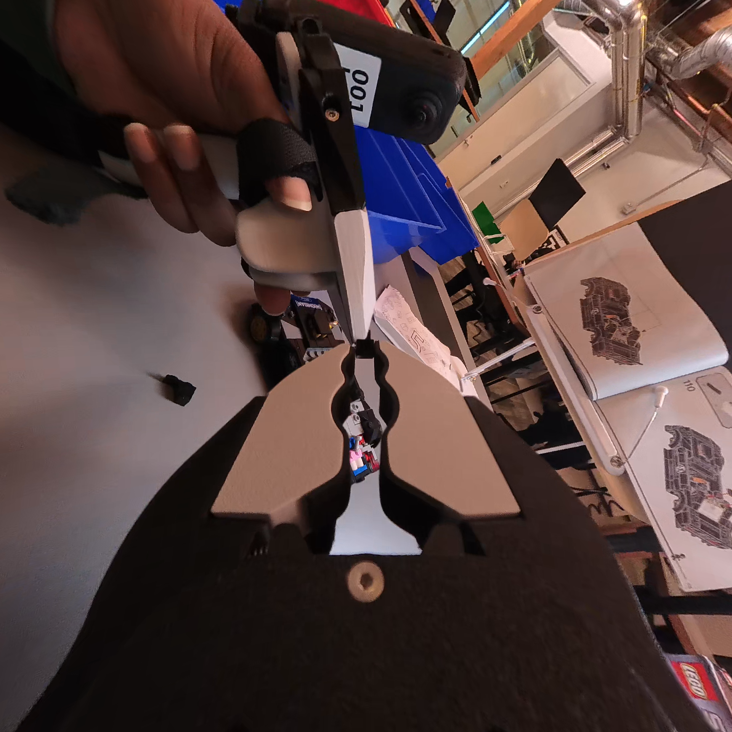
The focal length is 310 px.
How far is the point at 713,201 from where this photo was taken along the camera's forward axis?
355 millimetres

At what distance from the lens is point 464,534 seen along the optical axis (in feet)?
0.202

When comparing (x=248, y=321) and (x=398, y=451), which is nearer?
(x=398, y=451)

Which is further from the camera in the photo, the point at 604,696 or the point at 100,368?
the point at 100,368

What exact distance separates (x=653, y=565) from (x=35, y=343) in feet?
7.337

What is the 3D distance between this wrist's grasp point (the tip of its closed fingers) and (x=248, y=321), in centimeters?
13.0

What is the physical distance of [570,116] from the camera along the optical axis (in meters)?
4.061

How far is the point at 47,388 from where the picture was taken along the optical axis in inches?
5.26

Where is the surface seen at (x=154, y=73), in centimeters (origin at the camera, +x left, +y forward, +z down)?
(8.6, 12.5, -11.9)

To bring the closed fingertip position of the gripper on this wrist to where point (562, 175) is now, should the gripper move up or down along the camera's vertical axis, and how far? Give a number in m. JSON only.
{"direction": "up", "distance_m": 1.034}

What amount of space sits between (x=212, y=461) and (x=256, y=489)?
0.050 ft

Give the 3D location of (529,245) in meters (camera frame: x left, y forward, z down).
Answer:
(-1.014, 1.901, -0.747)

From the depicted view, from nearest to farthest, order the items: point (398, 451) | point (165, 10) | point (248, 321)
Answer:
point (398, 451), point (165, 10), point (248, 321)

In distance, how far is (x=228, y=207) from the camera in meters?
0.153

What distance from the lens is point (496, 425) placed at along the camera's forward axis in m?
0.085

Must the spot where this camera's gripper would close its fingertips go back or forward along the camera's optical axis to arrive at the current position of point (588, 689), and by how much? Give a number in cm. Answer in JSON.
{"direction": "back", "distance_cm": 10.5}

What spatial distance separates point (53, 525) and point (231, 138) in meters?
0.176

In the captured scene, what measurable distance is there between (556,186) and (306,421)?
2.224 m

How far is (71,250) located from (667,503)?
516 millimetres

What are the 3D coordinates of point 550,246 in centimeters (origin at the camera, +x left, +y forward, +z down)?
(-144.6, 240.4, -93.6)

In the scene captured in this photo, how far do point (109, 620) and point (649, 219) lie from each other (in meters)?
0.549

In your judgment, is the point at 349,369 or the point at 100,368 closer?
the point at 349,369

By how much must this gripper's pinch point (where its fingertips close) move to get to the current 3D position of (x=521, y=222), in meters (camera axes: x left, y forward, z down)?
(-0.993, 1.818, -0.911)

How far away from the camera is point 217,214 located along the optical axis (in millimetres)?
150

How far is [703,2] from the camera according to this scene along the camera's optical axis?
2.902 m

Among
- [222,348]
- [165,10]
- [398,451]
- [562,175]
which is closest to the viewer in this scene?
[398,451]

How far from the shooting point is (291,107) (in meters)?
0.142
